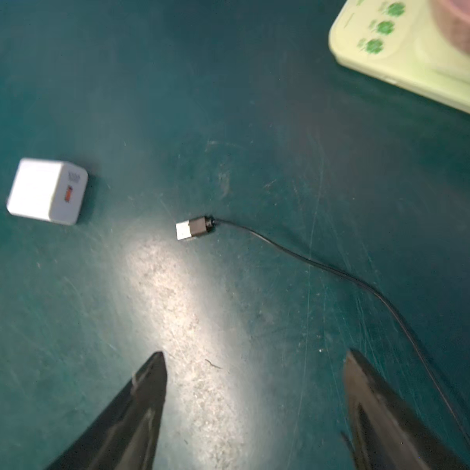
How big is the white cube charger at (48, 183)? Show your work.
Physical size ≈ 5.0 cm
Edges: (41, 220), (53, 160)
Size in the image = √((53 - 41)² + (220 - 160)²) = 61 px
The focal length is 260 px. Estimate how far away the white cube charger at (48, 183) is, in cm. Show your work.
Depth = focal length × physical size / size in the image = 260 × 5.0 / 61 = 21.3 cm
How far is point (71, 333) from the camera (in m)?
0.229
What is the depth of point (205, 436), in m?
0.184
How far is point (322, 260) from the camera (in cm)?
18.7
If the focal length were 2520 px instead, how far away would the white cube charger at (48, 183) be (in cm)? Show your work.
Depth = focal length × physical size / size in the image = 2520 × 5.0 / 61 = 206.6 cm
